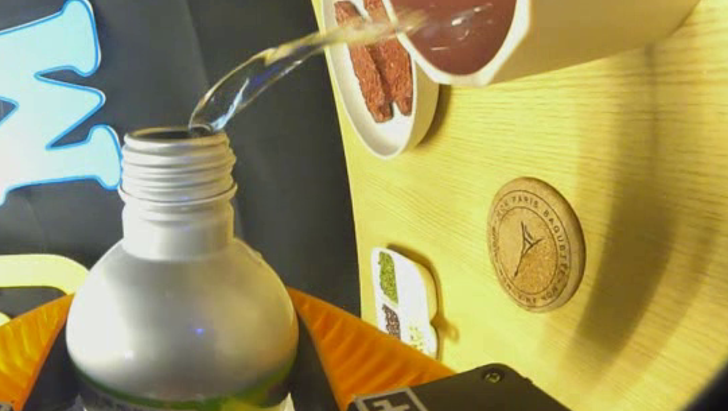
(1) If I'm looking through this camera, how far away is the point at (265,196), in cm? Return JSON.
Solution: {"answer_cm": 65.3}
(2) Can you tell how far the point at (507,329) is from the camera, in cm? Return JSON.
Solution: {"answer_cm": 28.5}
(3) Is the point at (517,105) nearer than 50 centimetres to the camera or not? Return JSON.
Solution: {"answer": true}
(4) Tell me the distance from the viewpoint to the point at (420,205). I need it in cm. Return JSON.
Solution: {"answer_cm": 40.3}
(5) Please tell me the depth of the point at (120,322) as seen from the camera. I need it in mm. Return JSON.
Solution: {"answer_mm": 90}
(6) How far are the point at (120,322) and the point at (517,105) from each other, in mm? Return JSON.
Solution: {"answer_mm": 226}
